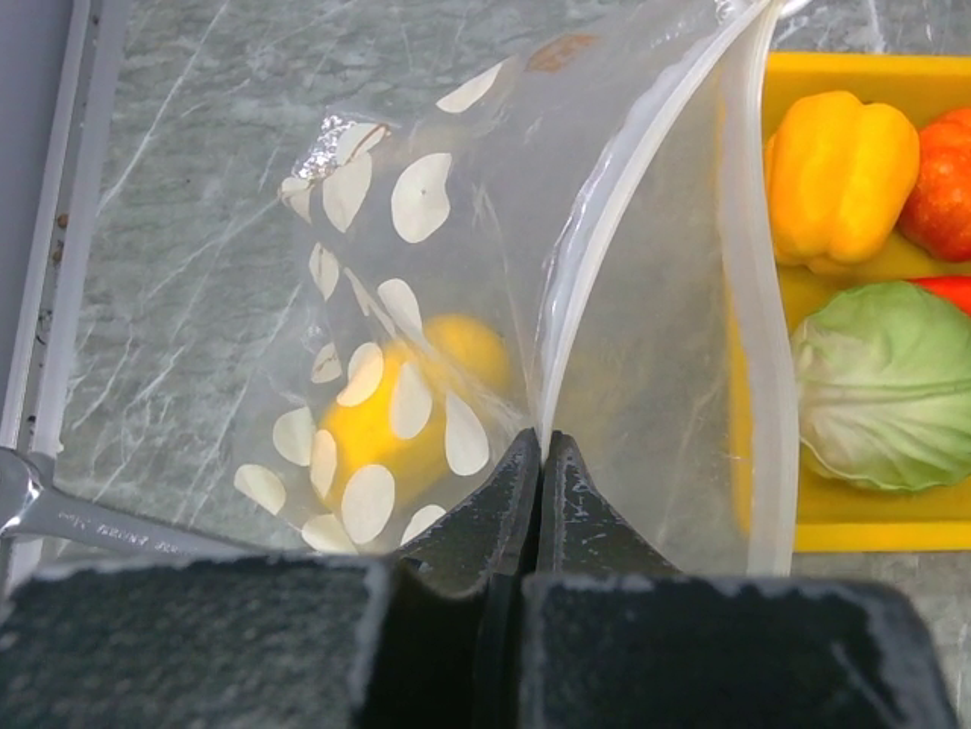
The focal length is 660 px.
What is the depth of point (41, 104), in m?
0.405
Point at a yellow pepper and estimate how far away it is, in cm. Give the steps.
Location: (841, 155)
Endpoints: (842, 91), (842, 268)
Size in the image = 268 - 91 = 177 px
True size ≈ 8.6 cm
Distance = focal length * true size / size in the image = 660 * 8.6 / 177 = 32.1 cm
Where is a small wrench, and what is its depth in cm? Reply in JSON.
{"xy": [28, 509], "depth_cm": 33.0}
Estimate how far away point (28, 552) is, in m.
0.338
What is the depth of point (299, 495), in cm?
32.9
